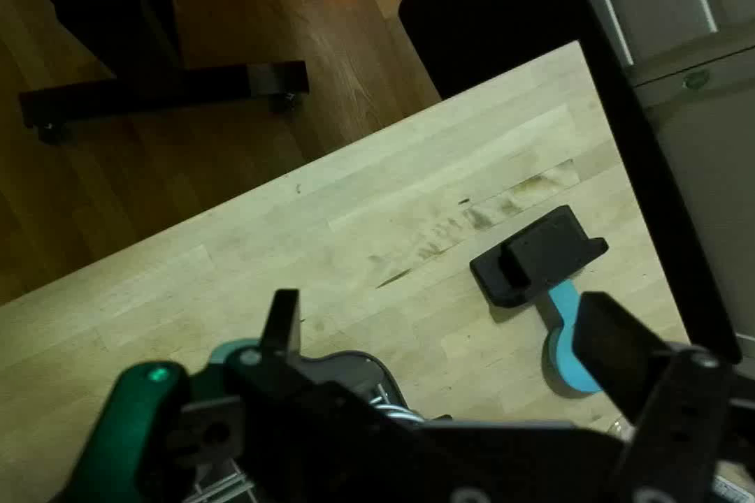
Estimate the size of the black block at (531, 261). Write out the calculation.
Real span ≈ 9.8 cm
Edges: (483, 292), (583, 229)
Span in pixels = √((583 − 483)² + (292 − 229)²) = 118 px
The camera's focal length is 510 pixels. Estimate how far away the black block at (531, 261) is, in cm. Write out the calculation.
Depth = focal length × real span ÷ span in pixels = 510 × 9.8 ÷ 118 = 42.4 cm
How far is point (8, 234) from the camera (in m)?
1.223
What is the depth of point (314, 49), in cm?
128.8
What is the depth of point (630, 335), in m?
0.131
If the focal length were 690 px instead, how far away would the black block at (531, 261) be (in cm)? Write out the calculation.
Depth = focal length × real span ÷ span in pixels = 690 × 9.8 ÷ 118 = 57.3 cm
